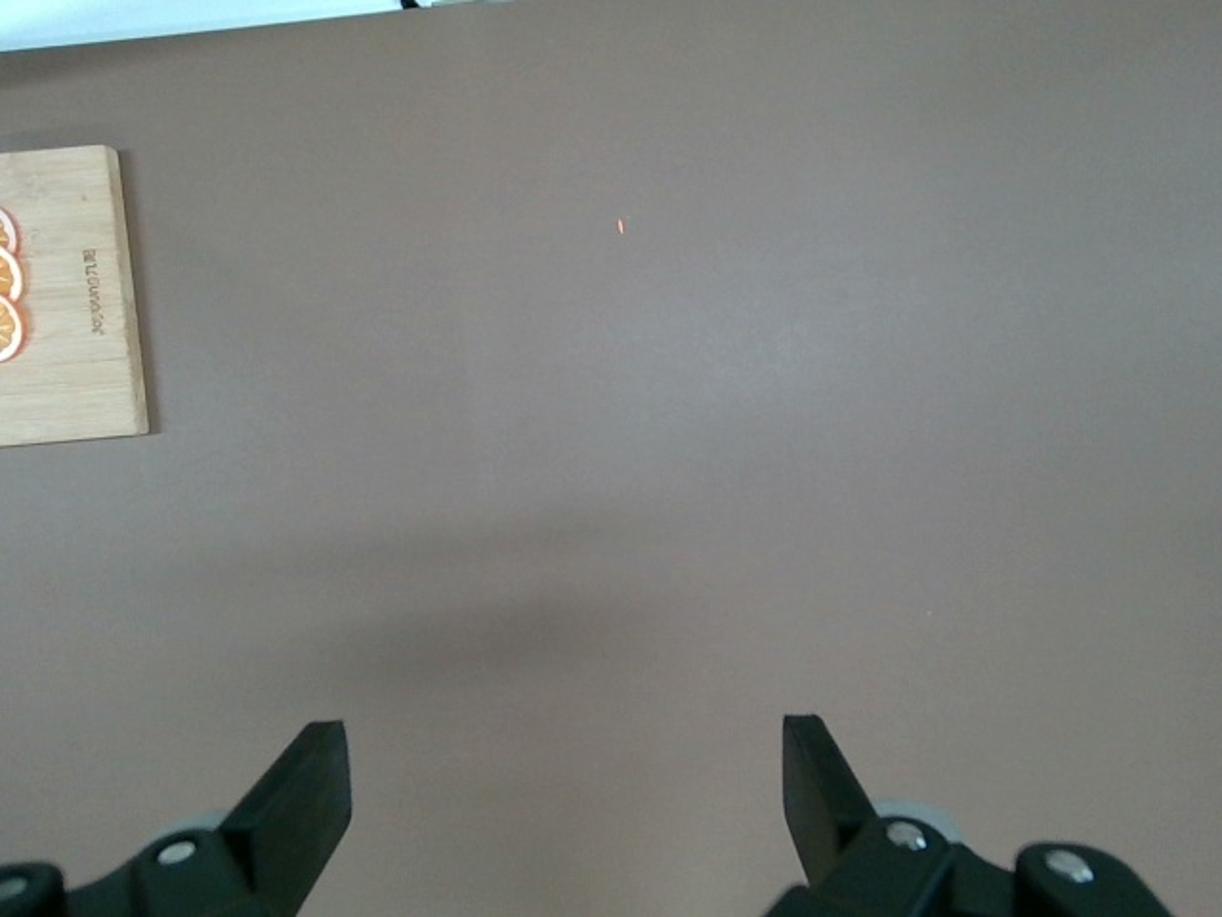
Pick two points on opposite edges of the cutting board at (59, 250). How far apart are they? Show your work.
Physical span ≈ 24.0 cm
Endpoints: (52, 149), (74, 438)
Span in the image = √((74 − 52)² + (438 − 149)²) = 290 px
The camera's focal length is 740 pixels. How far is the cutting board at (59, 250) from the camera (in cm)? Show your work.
Depth = focal length × physical span ÷ span in the image = 740 × 24.0 ÷ 290 = 61.2 cm
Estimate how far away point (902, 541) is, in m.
0.628
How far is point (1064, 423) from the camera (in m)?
0.618
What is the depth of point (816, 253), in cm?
61.6
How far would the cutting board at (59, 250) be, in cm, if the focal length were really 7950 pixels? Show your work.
Depth = focal length × physical span ÷ span in the image = 7950 × 24.0 ÷ 290 = 657.9 cm
